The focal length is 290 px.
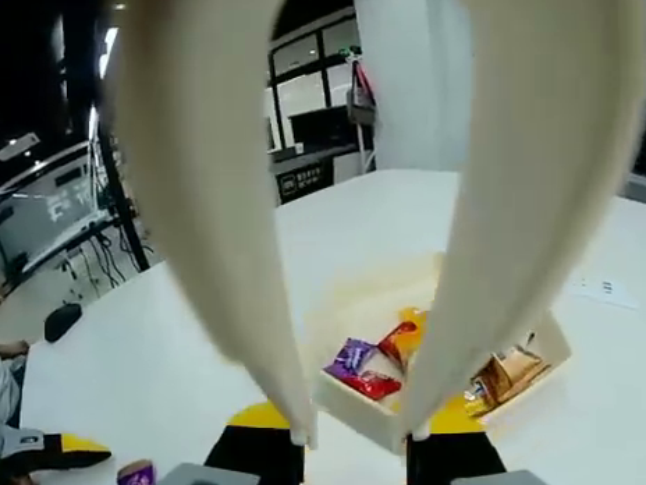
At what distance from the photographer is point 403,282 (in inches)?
12.00

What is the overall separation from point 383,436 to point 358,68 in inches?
104.10

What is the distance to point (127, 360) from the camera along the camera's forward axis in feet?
0.895

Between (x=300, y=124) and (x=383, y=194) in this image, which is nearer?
(x=383, y=194)

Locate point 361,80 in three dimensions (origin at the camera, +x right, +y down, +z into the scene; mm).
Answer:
(297, -1404, 2244)

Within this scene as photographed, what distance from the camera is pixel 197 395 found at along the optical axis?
218 mm

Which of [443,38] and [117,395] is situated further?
[443,38]

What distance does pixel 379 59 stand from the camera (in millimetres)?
2137

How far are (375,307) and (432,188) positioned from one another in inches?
19.92

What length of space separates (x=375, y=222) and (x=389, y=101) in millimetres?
2124

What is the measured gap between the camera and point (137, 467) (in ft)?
0.450

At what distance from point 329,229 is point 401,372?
0.366 metres

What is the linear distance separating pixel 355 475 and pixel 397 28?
2689 mm

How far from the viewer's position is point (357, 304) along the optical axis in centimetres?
30.3

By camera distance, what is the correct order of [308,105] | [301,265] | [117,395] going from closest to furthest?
[117,395] → [301,265] → [308,105]

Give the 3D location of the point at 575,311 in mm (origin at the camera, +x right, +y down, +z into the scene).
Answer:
(257, 65, 213)

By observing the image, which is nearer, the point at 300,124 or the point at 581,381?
the point at 581,381

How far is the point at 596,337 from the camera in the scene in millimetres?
172

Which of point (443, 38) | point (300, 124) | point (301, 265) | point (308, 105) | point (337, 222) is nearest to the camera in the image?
point (301, 265)

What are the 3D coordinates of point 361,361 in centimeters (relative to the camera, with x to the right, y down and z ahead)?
(2.8, 8.8, 20.5)

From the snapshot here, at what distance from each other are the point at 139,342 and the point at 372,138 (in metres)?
2.553

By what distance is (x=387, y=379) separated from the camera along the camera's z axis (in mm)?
173

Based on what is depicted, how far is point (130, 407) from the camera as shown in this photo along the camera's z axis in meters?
0.205
